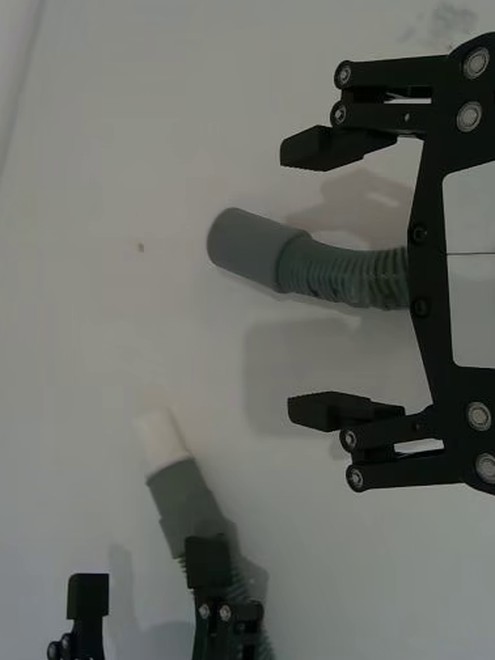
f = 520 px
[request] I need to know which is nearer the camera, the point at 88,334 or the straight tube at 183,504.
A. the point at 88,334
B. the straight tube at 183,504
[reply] B.
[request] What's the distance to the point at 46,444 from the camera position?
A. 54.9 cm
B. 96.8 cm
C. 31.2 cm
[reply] C.
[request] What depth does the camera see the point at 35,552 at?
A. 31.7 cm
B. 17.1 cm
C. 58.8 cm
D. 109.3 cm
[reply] A.
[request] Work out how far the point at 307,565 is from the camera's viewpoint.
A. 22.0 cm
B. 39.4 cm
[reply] A.
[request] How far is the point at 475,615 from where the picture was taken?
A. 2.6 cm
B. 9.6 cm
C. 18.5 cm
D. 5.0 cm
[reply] C.
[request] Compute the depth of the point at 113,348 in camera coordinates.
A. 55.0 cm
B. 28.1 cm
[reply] B.
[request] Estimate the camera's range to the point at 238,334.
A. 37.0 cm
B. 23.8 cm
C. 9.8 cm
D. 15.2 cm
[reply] B.
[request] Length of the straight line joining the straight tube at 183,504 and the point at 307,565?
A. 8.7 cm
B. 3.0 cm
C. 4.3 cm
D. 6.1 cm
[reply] D.
